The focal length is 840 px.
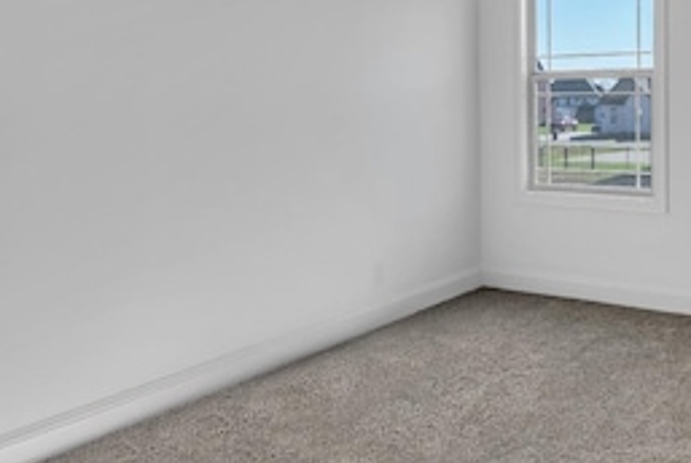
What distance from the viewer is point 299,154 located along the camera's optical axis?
4007mm

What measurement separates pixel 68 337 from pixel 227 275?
73cm

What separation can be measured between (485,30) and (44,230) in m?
3.01

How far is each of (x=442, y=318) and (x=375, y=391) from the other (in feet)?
3.68

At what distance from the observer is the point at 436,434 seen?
3114mm

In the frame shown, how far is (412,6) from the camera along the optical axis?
4.58m

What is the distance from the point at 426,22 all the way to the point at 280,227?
1.56 meters

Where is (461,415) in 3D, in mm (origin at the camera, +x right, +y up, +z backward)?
(459, -696, -3276)

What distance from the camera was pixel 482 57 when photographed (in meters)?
5.11

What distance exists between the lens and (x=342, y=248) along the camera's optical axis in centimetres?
429

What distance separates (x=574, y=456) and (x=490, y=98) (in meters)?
2.77

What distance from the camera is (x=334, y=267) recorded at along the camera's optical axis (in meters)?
4.26

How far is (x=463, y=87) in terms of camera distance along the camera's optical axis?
503 centimetres

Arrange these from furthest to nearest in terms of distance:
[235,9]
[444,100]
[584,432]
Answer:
[444,100] → [235,9] → [584,432]

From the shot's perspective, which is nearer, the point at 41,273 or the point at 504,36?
the point at 41,273

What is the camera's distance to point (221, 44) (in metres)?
3.59

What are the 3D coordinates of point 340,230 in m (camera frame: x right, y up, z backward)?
(-0.01, 0.02, -4.27)

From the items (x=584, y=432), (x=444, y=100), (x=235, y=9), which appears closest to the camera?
(x=584, y=432)

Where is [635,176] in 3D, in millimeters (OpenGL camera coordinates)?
(1691, 318, -4673)

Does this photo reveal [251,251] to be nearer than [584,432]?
No

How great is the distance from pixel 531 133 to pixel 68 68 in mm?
2894

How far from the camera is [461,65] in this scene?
498 centimetres

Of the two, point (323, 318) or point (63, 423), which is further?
point (323, 318)
